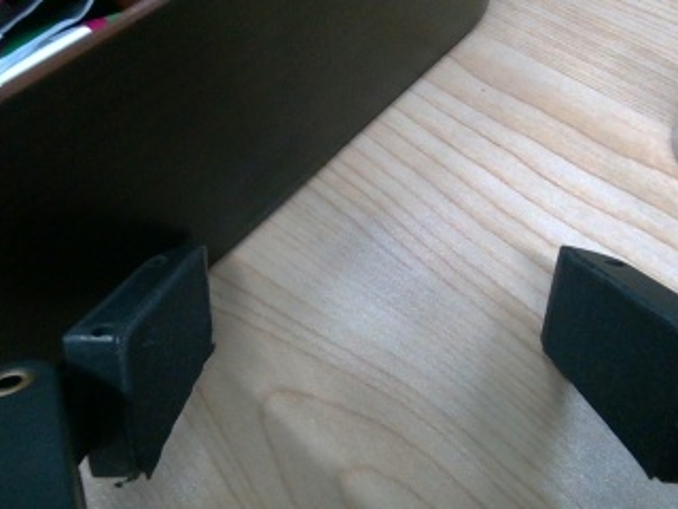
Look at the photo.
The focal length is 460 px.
### Looking at this photo, is the spot at 505,249 or the dark tray wall near 149,136 farther from where the picture was taken?
a) the spot at 505,249
b) the dark tray wall near 149,136
a) the spot at 505,249

### Between the spot at 263,98 and the spot at 109,300, what's closest to the camera?
a) the spot at 263,98
b) the spot at 109,300
b) the spot at 109,300

### distance from camera to the spot at 676,482?
a) 1.0 centimeters
b) 3.4 centimeters
c) 6.4 centimeters
d) 1.8 centimeters
c) 6.4 centimeters

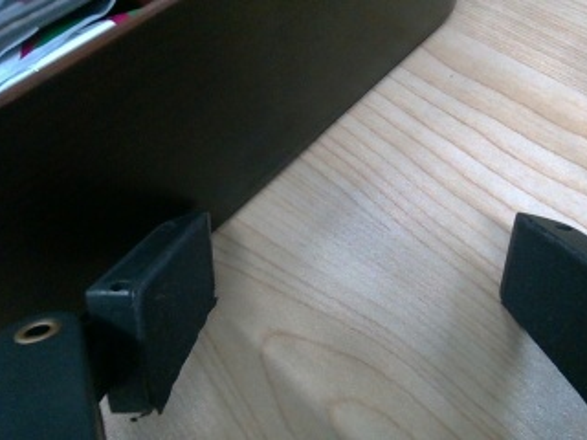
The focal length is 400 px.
### Looking at this photo, is the spot at 422,195 or the spot at 171,297 farther from where the picture was taken?
a) the spot at 422,195
b) the spot at 171,297
a) the spot at 422,195

### Between the wooden table near 444,275 and the spot at 387,134, what's closest to the camera?
a) the spot at 387,134
b) the wooden table near 444,275
b) the wooden table near 444,275

### distance from camera to the spot at 417,22?
a) 6.8 centimeters
b) 13.2 centimeters
b) 13.2 centimeters

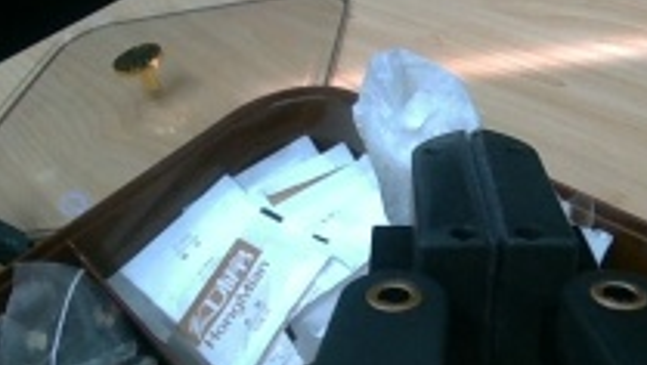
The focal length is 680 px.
### Looking at this photo, is the spot at 243,94 or the spot at 88,283 farther from where the picture was taken?
a) the spot at 88,283
b) the spot at 243,94
b) the spot at 243,94

### Between the spot at 357,233 and the spot at 407,17, what's closest to the camera?
a) the spot at 407,17
b) the spot at 357,233
b) the spot at 357,233

### distance from camera to the spot at 128,17?
a) 174.6 centimeters
b) 302.3 centimeters
c) 58.2 centimeters
d) 100.8 centimeters
c) 58.2 centimeters

